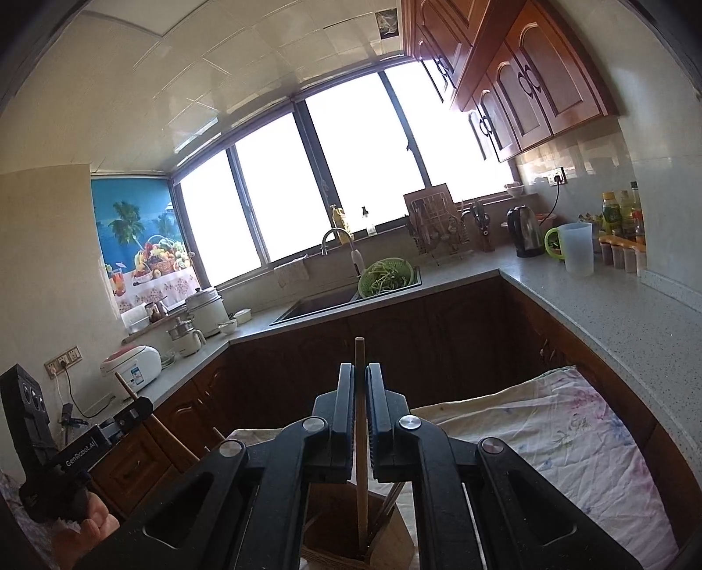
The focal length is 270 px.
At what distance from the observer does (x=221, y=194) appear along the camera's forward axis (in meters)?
1.907

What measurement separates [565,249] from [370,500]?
0.864 m

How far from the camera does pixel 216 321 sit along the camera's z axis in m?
1.600

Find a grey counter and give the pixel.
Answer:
(606, 316)

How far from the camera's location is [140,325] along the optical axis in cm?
130.4

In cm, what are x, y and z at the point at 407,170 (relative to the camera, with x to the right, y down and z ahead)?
(34.0, -86.7, 162.8)

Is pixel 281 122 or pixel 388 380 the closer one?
pixel 388 380

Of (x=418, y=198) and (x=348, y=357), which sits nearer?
(x=348, y=357)

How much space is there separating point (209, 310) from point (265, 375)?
0.607 m

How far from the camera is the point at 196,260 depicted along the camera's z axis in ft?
6.788

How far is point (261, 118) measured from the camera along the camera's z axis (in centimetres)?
163.4

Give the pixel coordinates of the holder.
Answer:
(386, 546)

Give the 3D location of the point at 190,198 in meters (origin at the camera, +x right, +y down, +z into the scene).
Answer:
(-1.492, -0.918, 1.961)

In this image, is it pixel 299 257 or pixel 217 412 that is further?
pixel 299 257

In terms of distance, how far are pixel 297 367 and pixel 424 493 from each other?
1362 mm

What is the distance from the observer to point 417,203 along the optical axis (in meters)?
1.362

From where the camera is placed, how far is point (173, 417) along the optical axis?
0.888 metres

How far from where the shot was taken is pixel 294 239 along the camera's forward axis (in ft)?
6.341

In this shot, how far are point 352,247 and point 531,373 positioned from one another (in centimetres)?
114.2
